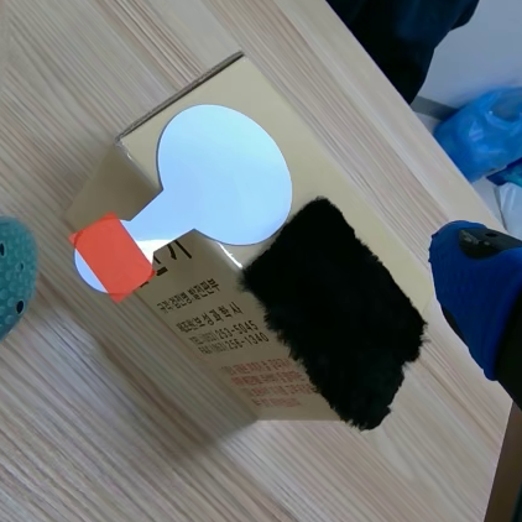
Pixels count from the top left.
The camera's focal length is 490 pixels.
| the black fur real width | 4 in |
